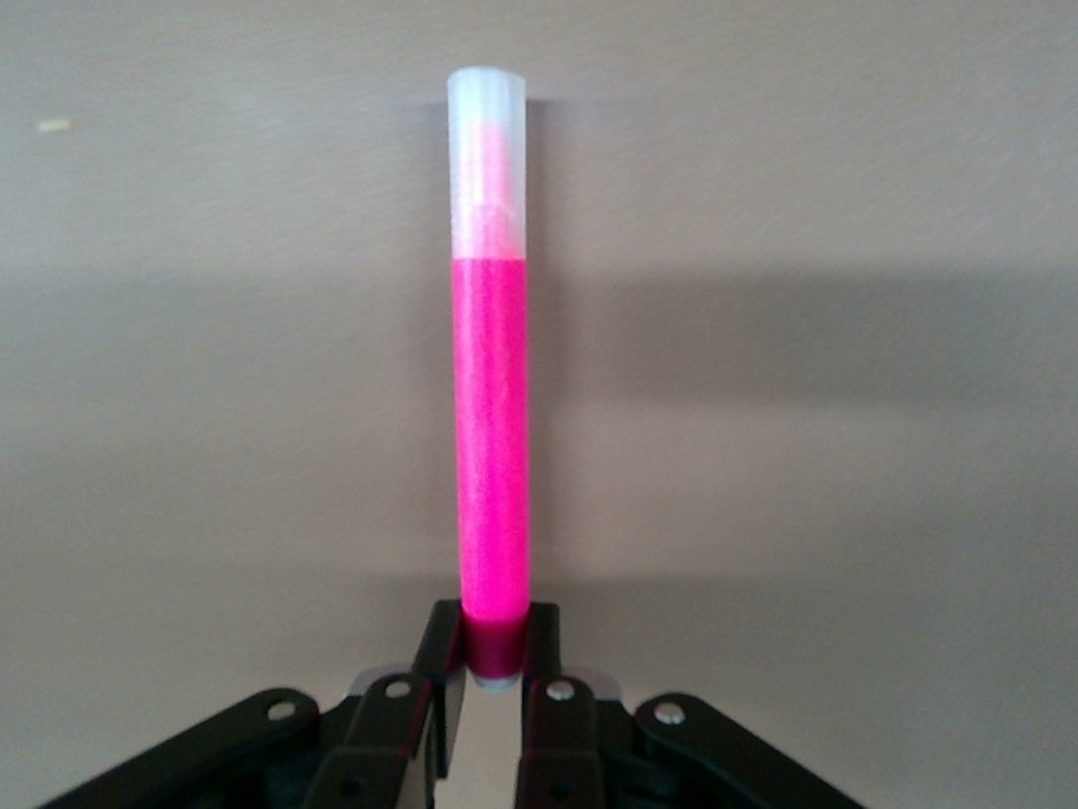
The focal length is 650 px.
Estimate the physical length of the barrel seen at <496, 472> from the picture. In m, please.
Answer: 0.090 m
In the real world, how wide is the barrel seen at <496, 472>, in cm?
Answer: 1.5 cm
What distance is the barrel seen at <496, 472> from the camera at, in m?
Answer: 0.134 m
